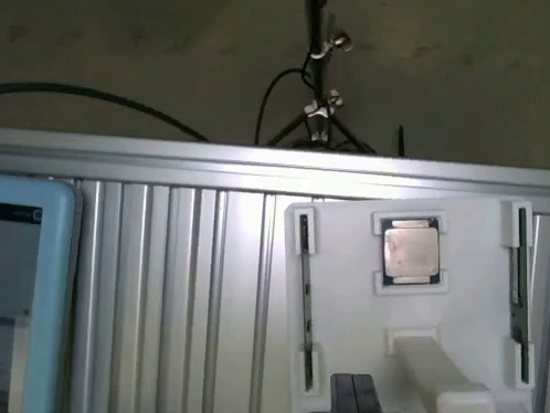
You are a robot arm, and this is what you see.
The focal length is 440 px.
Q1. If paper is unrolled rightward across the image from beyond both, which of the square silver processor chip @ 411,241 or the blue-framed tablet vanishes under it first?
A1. the blue-framed tablet

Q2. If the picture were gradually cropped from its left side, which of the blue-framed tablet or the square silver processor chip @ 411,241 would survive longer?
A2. the square silver processor chip

